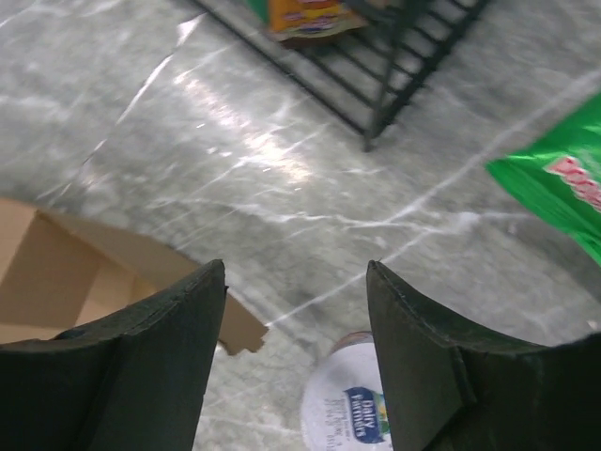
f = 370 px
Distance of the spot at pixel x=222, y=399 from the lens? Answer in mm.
253 millimetres
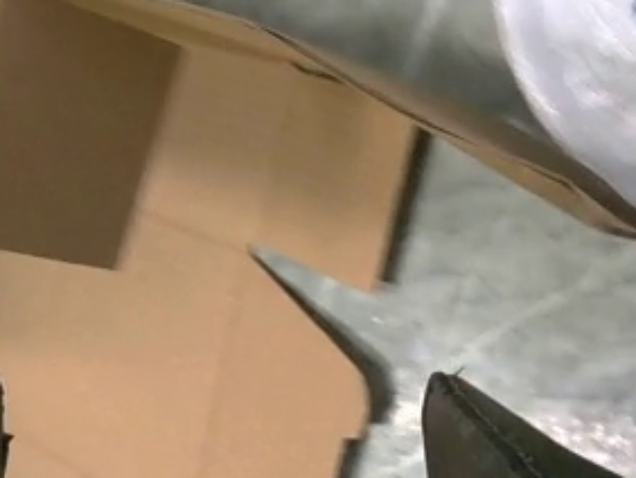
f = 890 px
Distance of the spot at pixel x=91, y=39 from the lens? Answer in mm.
206 millimetres
